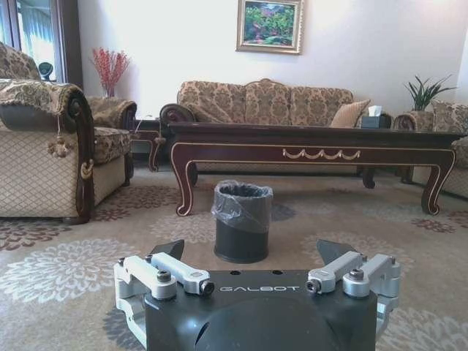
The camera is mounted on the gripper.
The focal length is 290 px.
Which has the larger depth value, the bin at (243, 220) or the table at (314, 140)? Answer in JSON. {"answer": "table"}
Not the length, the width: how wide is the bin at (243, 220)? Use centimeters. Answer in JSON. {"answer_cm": 21.2}
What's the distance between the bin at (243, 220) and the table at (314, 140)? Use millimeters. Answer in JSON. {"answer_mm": 772}
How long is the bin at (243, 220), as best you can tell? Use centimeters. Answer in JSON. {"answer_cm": 34.4}
